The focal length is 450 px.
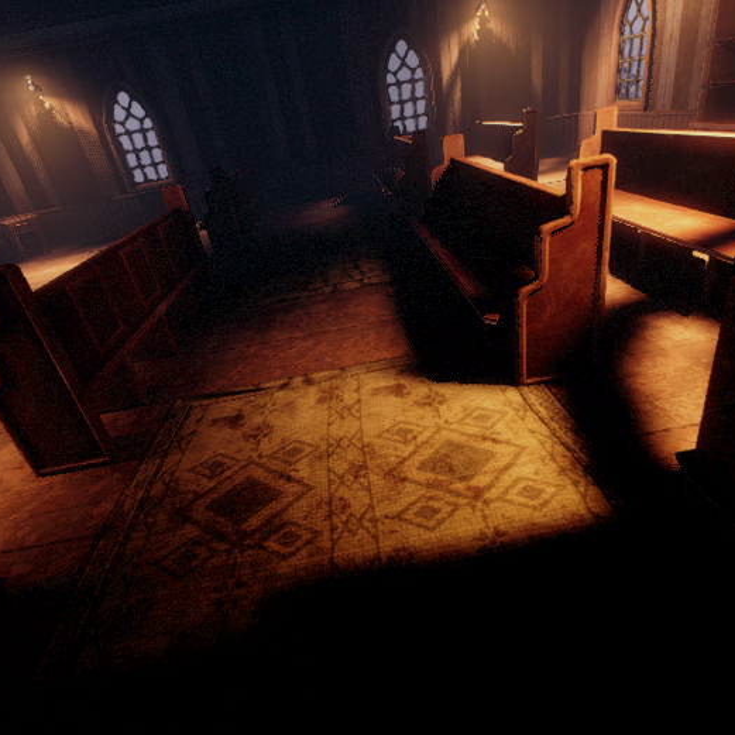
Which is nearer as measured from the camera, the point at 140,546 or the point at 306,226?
the point at 140,546

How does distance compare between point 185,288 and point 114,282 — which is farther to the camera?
point 185,288

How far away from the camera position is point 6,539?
2525 mm

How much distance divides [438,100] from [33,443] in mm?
10072

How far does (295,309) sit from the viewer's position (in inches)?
185

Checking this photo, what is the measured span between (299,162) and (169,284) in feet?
23.0

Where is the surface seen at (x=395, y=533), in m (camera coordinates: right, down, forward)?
(0.13, 0.74, 2.08)

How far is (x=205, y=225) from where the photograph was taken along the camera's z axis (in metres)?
6.98

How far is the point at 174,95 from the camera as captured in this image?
30.4 ft

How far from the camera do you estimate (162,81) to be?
914 cm

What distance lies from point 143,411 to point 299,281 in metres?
2.53

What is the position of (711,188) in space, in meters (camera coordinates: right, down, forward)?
(2.78, -1.45, 3.53)

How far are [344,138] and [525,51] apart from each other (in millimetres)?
4315

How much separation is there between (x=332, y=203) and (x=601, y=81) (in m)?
6.15

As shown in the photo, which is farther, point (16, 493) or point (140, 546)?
point (16, 493)

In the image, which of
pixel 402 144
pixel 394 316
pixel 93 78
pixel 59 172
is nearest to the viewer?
pixel 394 316

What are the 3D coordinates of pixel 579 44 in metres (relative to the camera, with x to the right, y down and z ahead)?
(4.60, -7.03, 9.33)

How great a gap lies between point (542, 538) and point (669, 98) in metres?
8.67

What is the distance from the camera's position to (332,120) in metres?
9.73

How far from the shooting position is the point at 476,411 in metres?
2.71

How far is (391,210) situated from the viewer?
8.13 m

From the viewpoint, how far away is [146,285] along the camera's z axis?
3800 millimetres

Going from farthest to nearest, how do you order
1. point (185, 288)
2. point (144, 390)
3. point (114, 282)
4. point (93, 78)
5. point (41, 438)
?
point (93, 78)
point (185, 288)
point (144, 390)
point (114, 282)
point (41, 438)
